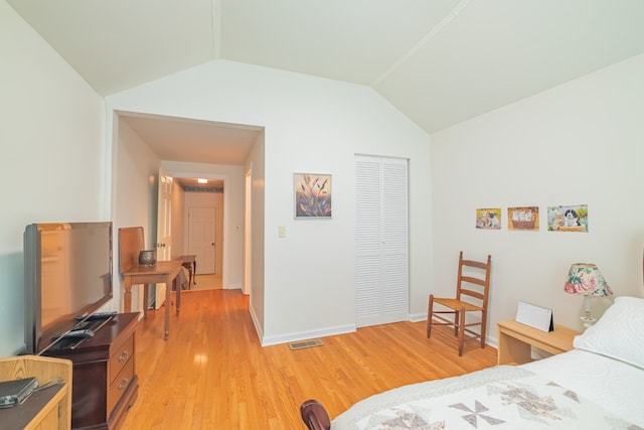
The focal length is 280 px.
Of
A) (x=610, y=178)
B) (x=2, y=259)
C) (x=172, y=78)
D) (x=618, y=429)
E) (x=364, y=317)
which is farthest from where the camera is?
(x=364, y=317)

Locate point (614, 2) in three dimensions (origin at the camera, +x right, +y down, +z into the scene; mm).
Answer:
(1736, -1261, 1637)

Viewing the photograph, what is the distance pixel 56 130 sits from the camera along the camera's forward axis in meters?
1.71

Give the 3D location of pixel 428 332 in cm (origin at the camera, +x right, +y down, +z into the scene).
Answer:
(113, 125, 293)

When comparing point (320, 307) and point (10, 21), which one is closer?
point (10, 21)

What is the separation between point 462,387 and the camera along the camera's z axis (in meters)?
1.19

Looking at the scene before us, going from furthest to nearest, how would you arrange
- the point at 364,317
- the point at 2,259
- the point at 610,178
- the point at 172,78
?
the point at 364,317 → the point at 172,78 → the point at 610,178 → the point at 2,259

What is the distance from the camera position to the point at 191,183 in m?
6.54

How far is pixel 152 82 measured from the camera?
8.16 ft

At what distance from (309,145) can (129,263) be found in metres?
2.33

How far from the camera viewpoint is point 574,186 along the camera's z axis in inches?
84.3

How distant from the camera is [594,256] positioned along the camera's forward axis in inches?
79.7

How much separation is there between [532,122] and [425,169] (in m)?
1.26

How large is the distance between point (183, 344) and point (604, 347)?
10.6 feet

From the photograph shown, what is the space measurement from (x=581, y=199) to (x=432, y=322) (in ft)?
6.28

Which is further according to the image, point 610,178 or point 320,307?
point 320,307

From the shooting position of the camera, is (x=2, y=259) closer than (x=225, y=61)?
Yes

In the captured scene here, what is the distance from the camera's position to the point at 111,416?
156cm

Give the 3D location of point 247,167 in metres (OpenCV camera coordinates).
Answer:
(-1.18, -0.75, 4.36)

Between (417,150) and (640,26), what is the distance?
1.99 m

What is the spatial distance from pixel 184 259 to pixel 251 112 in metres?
3.34

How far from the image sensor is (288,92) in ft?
9.57

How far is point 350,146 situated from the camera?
3.14 m
